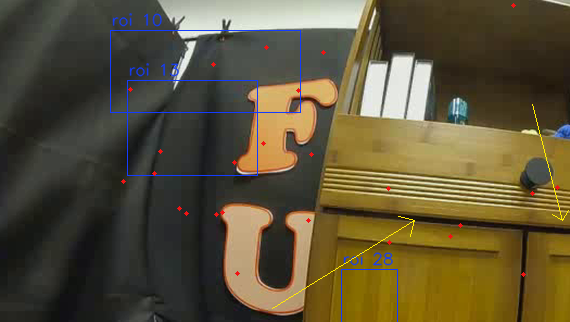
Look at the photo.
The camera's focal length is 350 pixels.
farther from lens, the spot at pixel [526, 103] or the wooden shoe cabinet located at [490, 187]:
spot at pixel [526, 103]
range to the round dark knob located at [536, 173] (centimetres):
33.9
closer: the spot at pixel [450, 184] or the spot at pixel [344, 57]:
spot at pixel [450, 184]
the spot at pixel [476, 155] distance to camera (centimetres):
41.2
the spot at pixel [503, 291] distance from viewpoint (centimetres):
33.6
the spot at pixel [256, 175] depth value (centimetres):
97.7
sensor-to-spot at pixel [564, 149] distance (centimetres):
37.1
